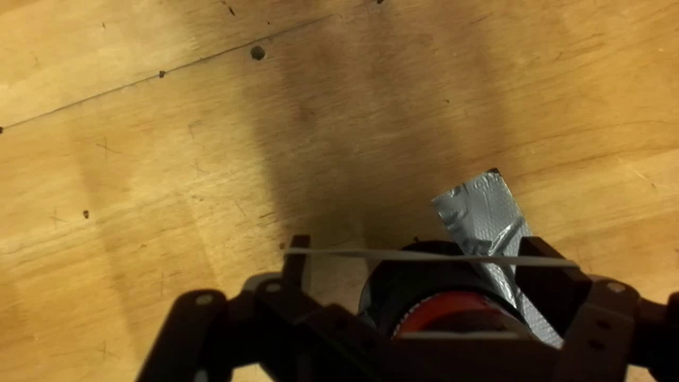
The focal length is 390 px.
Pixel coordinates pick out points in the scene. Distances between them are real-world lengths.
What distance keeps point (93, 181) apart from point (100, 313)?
96mm

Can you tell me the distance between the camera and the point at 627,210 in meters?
0.253

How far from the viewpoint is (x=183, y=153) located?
0.885ft

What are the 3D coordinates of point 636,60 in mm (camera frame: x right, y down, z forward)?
(188, -84, 247)

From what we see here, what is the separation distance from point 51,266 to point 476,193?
1.000 feet

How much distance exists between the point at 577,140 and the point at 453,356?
221mm

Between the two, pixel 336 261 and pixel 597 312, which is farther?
pixel 336 261

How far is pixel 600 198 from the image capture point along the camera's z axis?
25.3 centimetres

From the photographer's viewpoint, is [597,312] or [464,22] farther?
[464,22]

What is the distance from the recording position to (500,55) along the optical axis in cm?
25.2

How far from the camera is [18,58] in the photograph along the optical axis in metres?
0.273

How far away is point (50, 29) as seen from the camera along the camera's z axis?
0.270 metres

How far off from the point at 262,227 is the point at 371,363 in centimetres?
20.1

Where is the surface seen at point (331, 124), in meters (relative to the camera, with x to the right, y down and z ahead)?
(-0.006, -0.047, 0.262)

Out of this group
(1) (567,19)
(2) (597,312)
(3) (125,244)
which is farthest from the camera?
(3) (125,244)

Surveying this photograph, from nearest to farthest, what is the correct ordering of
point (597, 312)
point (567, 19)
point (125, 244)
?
1. point (597, 312)
2. point (567, 19)
3. point (125, 244)

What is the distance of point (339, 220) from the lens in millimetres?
266

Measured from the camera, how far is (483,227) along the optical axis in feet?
0.847

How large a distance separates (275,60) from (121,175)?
0.444 ft

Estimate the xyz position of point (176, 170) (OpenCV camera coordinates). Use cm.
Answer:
(-11.4, -1.6, 27.1)

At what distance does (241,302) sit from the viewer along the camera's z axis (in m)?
0.114

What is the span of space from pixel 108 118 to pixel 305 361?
0.253 metres
